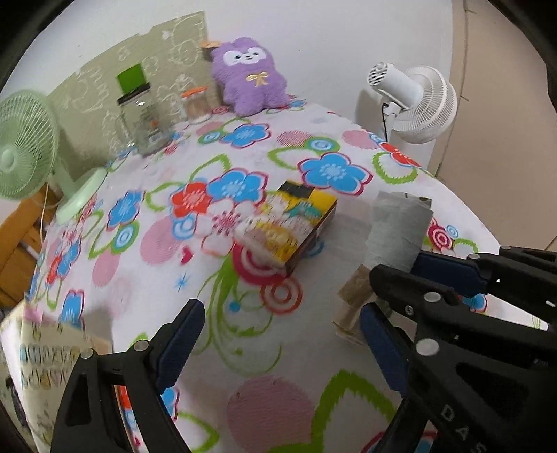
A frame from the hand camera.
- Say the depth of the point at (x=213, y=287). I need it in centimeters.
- That's 16.2 centimeters.
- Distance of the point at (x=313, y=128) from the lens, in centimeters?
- Estimated at 30.3 centimeters.
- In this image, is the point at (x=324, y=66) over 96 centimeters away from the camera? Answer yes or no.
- no
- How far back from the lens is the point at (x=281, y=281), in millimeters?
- 159 millimeters from the camera.
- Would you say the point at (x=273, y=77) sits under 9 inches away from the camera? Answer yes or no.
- no
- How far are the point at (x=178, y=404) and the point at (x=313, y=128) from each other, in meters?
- It comes to 0.379 meters.
